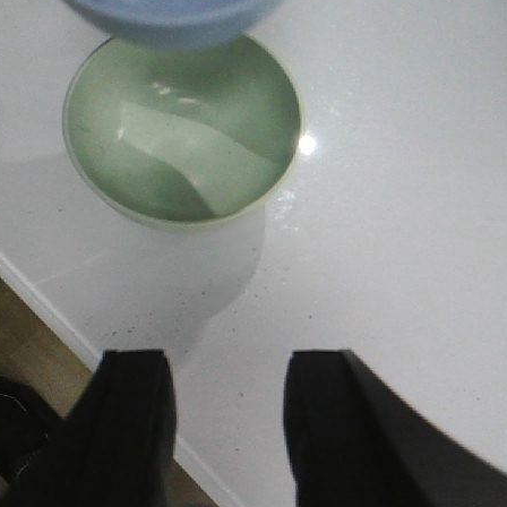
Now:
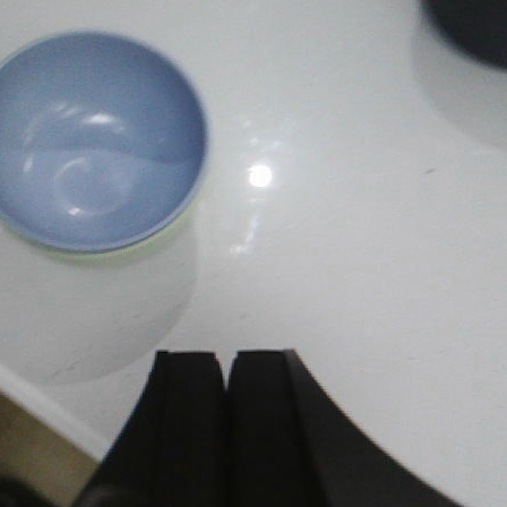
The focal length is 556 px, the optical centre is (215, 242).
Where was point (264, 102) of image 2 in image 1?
[361, 97]
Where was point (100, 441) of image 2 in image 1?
hidden
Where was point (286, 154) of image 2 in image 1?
[374, 157]
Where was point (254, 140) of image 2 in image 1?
[343, 136]
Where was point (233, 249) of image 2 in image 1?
[303, 246]
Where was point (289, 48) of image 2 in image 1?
[398, 42]
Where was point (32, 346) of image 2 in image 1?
[95, 303]
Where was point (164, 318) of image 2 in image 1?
[224, 301]
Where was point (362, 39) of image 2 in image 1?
[477, 47]
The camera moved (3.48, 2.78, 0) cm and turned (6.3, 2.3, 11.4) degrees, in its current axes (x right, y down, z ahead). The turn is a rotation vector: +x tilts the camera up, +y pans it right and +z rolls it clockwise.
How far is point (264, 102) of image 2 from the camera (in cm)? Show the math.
Match in image 1: (361, 97)
Lens distortion: small
Corrected for the turn = (361, 97) rotated by (-6.3, -2.3, -11.4) degrees = (310, 139)
Shift in x = 310 - 264 = 46 px
Pixels from centre = 310 - 215 = 95 px
Depth = (focal length · move right - pixels from centre · move ahead) / shift = (556 · 3.48 - 95 · 0) / 46 = (1934.88 - 0) / 46 = 1934.88 / 46 = 42.1 cm
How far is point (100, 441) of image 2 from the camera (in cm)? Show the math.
Match in image 1: hidden, so can't triangulate
Depth ≈ 31.6 cm
